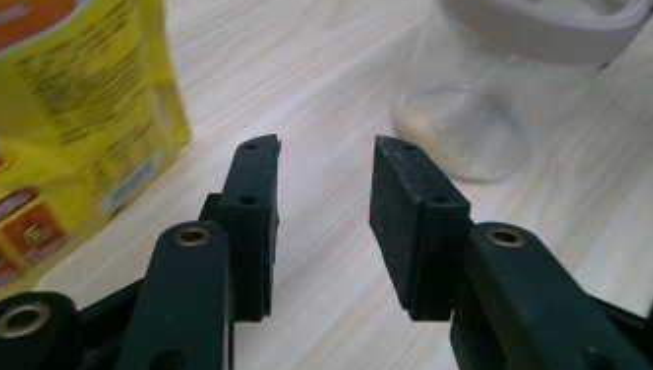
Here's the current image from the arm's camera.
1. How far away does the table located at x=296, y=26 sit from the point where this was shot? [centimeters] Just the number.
28.6
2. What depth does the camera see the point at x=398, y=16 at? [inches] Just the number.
12.2
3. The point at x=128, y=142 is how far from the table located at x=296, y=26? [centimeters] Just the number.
16.8
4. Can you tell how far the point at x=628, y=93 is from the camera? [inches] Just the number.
11.5
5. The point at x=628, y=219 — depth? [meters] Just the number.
0.228
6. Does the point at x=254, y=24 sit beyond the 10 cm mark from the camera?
yes
